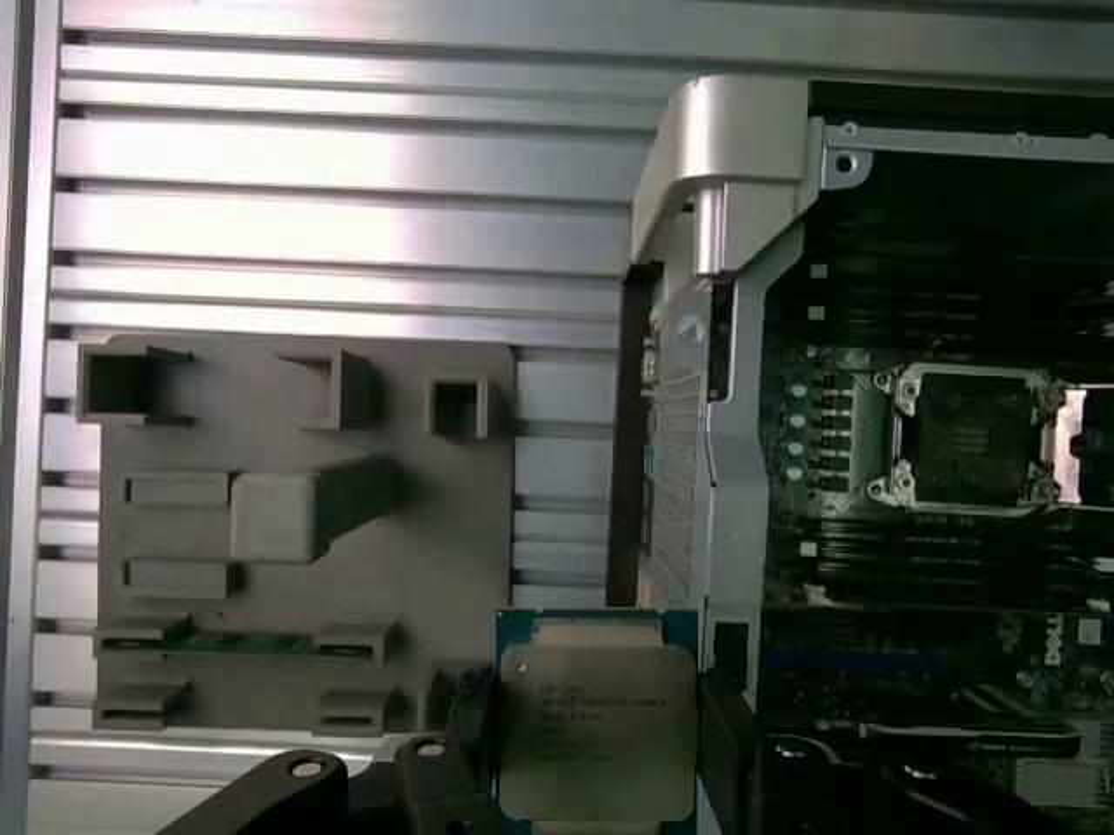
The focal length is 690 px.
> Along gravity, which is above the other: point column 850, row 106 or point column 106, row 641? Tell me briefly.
Point column 850, row 106 is higher.
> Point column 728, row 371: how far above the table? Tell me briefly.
It's 14.9 cm up.
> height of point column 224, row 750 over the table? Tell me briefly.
Its height is 0.0 cm.
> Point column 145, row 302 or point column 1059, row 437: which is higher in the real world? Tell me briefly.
Point column 1059, row 437 is higher.
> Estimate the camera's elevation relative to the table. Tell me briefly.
It's 36.3 cm up.
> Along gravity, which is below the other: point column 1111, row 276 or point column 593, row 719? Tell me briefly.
Point column 1111, row 276 is lower.
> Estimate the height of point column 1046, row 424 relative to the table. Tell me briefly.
Its height is 1.7 cm.
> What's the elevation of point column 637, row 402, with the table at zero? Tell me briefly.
It's 1.6 cm up.
